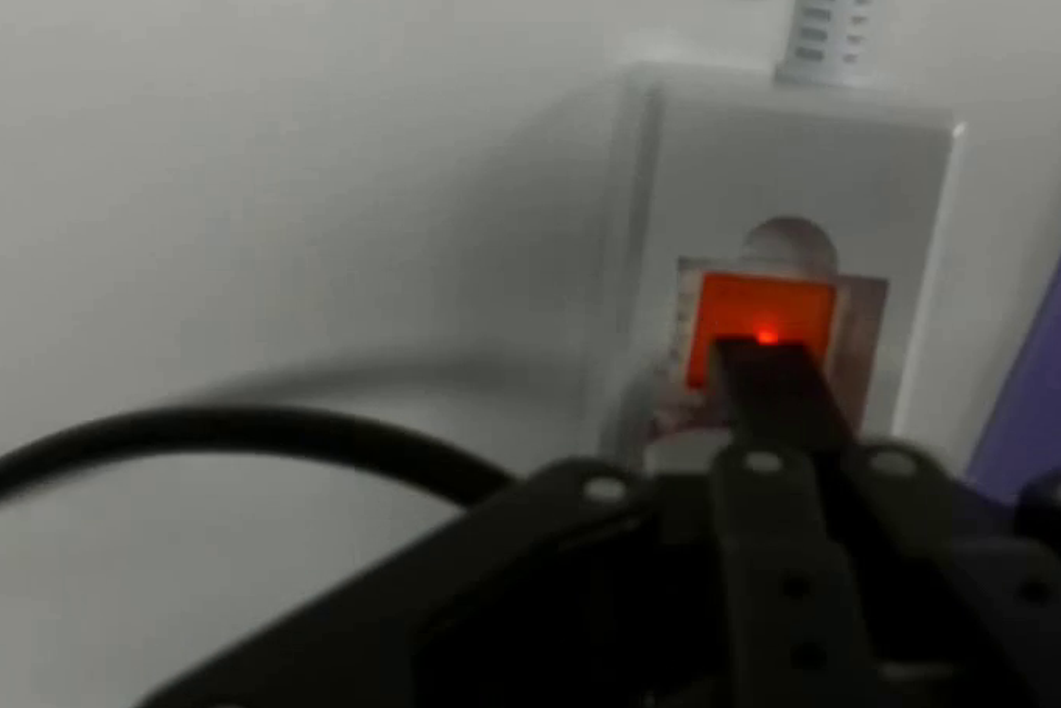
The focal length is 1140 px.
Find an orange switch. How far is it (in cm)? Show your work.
Location: (758, 308)
Edge pixels: (695, 329), (828, 340)
Size in the image = √((828 - 695)² + (340 - 329)²) = 133 px
Real size ≈ 2.1 cm
Distance from the camera = focal length × real size / size in the image = 1140 × 2.1 / 133 = 18.0 cm
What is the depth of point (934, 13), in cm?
20.3
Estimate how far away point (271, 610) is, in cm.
23.1
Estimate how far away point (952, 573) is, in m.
0.101
